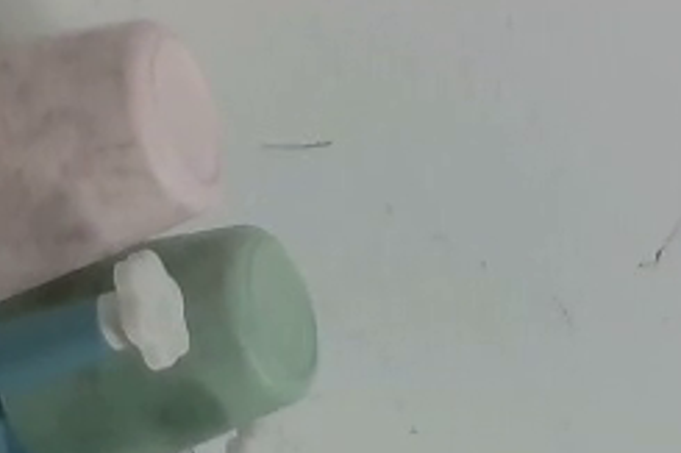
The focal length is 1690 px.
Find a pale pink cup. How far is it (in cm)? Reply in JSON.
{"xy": [31, 159], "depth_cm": 48.1}
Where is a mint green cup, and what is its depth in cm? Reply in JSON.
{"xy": [240, 334], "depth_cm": 51.5}
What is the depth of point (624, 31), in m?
0.600
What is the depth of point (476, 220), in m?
0.678
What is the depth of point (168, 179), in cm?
48.5
